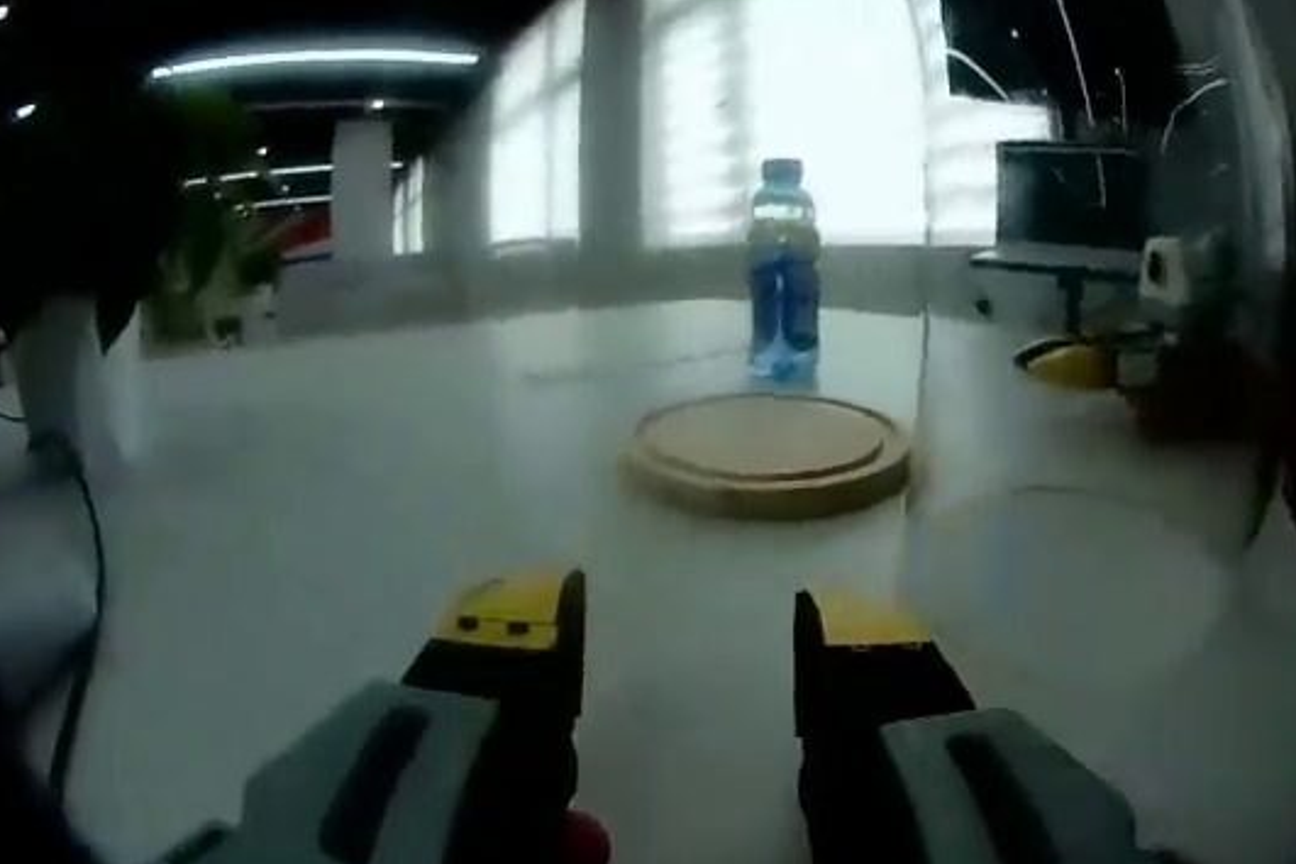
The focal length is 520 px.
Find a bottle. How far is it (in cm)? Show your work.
Location: (784, 242)
Opposite edges: (783, 159), (783, 379)
Apparent size = 379 − 159 = 220 px
Physical size ≈ 21.6 cm
Distance from the camera = focal length × physical size / apparent size = 520 × 21.6 / 220 = 51.1 cm
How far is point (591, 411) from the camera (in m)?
0.45
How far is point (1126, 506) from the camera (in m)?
0.20
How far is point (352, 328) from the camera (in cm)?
94.8
